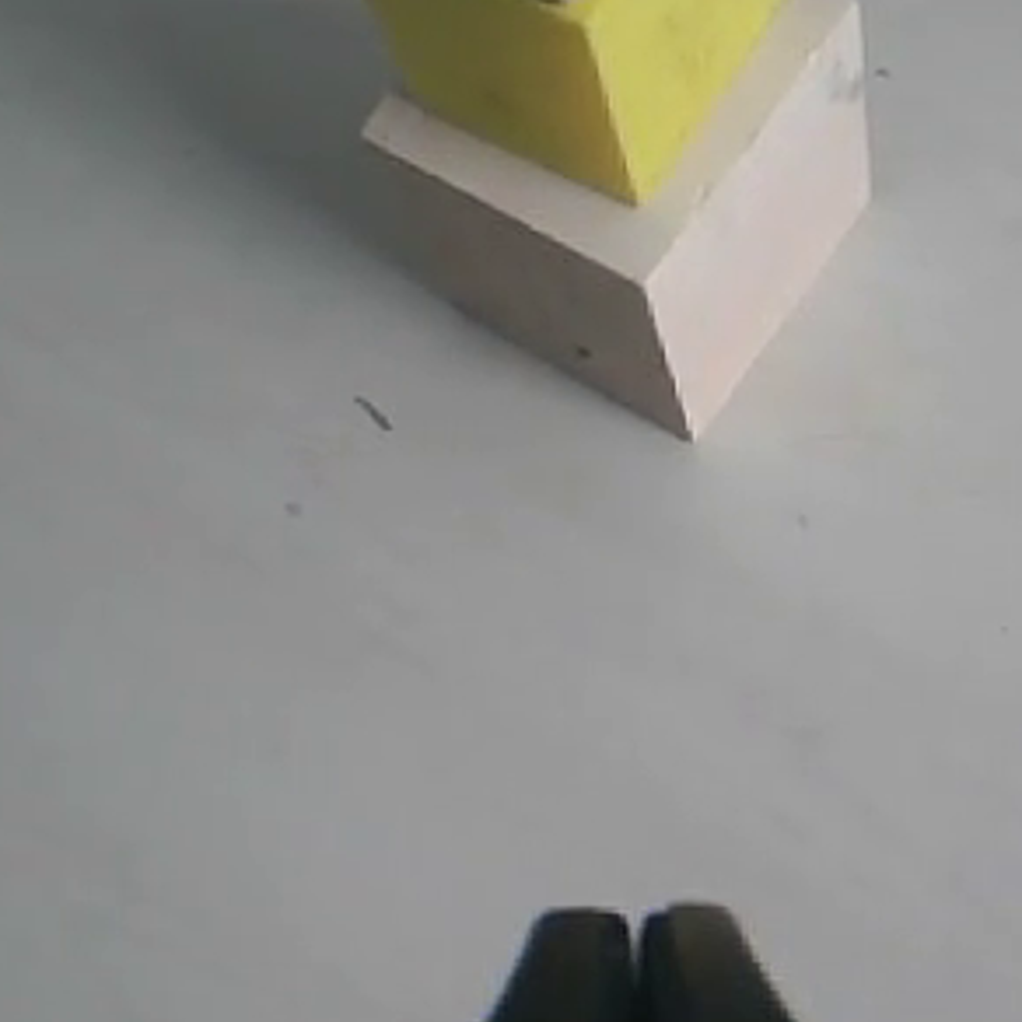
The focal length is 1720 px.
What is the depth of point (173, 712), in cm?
42.4
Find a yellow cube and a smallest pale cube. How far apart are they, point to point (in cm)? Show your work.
Yellow cube: pixel (593, 85), depth ~ 32.1 cm
Smallest pale cube: pixel (656, 295), depth ~ 36.0 cm
Gap across the image ~ 3.5 cm
Depth gap = 36.0 - 32.1 = 3.9 cm
Total distance = sqrt(gap across the image**2 + depth gap**2) = sqrt(3.5**2 + 3.9**2) = 5.2 cm
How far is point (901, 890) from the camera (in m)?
0.378
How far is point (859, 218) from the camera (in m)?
0.438
